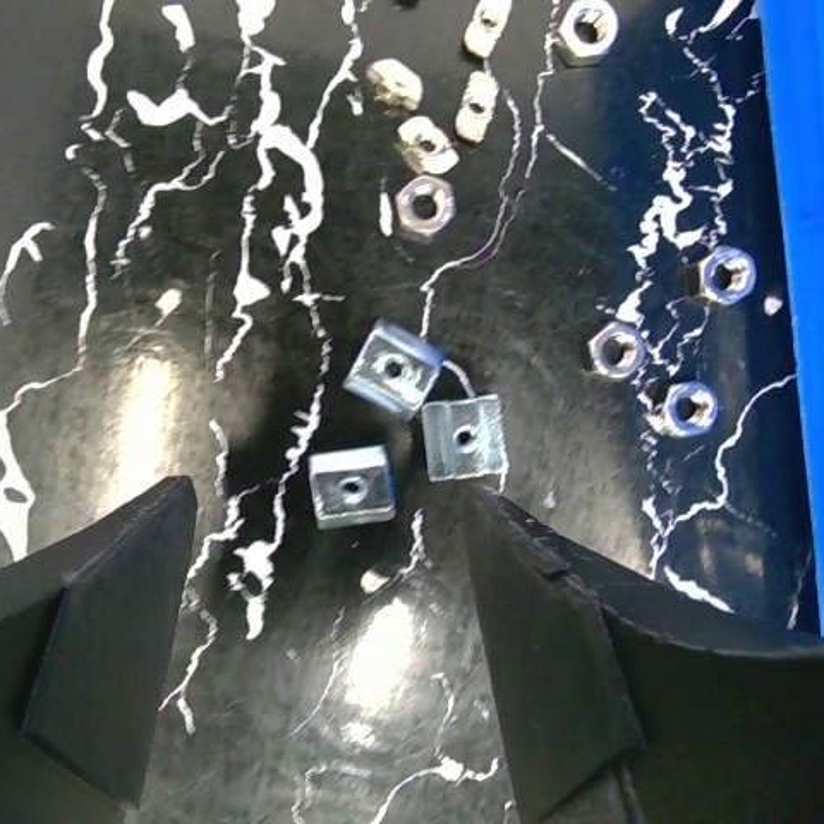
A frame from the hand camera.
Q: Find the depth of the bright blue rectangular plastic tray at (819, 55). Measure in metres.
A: It's roughly 0.146 metres from the lens.
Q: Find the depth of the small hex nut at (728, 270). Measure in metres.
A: It's roughly 0.168 metres from the lens.
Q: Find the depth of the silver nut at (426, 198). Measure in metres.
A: It's roughly 0.168 metres from the lens.
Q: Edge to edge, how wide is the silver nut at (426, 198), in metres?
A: About 0.014 metres, judging by the image.
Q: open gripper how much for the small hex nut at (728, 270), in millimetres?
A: About 15 millimetres, judging by the image.
